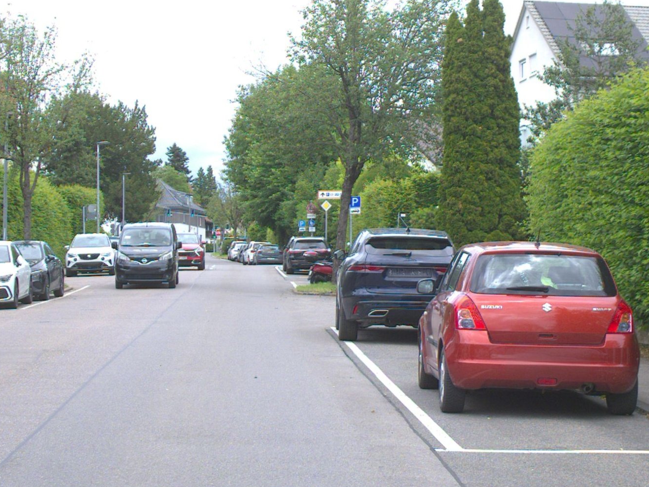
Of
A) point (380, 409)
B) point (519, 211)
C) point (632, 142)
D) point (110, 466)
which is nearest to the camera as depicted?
point (110, 466)

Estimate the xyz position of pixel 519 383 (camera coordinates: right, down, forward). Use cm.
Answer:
(163, 116, 1402)

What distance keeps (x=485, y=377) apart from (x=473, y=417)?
1.79 feet

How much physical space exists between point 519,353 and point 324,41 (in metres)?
35.1

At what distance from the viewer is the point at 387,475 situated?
10.8 metres

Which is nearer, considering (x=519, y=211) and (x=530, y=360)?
(x=530, y=360)

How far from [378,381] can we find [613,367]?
4.20 metres

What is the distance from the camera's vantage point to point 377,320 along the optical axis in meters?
24.2

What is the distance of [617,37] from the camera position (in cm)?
4308

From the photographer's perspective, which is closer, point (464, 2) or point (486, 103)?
point (486, 103)

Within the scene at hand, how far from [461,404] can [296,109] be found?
1288 inches

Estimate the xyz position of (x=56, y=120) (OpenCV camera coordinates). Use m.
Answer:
(-7.68, -3.49, 48.01)

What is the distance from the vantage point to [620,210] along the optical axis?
2072 centimetres

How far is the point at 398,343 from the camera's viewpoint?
24.0 meters

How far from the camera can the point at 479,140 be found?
4243 cm

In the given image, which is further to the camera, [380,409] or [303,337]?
[303,337]

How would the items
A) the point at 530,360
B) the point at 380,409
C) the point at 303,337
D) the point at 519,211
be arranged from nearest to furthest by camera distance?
1. the point at 530,360
2. the point at 380,409
3. the point at 303,337
4. the point at 519,211

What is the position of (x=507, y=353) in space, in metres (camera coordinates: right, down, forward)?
(1.53, 0.91, 14.05)

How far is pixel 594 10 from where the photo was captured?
43.2 m

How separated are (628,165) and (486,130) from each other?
21685 millimetres

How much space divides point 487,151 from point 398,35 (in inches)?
201

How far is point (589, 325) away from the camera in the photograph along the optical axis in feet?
46.2

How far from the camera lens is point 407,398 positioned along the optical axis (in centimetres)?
1592
